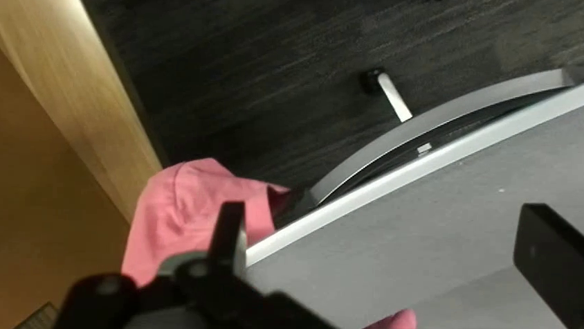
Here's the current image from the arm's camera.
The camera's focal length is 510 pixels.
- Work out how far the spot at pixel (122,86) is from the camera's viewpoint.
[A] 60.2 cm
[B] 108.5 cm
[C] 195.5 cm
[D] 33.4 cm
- [A] 60.2 cm
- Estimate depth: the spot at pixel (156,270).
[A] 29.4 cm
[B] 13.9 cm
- [A] 29.4 cm
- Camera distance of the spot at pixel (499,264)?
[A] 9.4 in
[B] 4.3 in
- [A] 9.4 in
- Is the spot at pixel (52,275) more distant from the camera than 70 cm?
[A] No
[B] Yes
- [A] No
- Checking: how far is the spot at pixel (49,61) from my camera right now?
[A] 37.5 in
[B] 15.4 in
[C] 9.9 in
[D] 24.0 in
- [D] 24.0 in
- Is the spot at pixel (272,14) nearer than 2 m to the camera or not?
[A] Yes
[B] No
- [A] Yes
